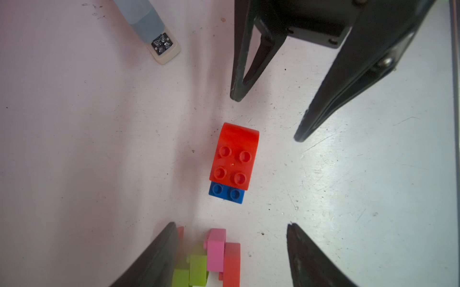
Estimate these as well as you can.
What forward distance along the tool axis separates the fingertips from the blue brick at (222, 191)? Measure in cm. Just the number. 4.0
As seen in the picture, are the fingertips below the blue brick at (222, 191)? yes
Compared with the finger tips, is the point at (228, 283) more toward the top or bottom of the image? bottom
